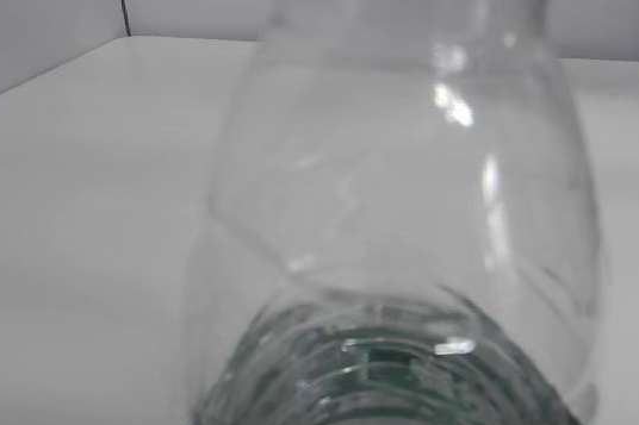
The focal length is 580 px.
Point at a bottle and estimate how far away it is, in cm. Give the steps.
Position in the image: (396, 288)
Edges: (188, 285), (599, 285)
Size in the image = 599 - 188 = 411 px
True size ≈ 20.4 cm
Distance from the camera = focal length · true size / size in the image = 580 · 20.4 / 411 = 28.8 cm
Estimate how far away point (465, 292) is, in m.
0.288
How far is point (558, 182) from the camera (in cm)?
38.5
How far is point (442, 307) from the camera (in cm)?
27.6
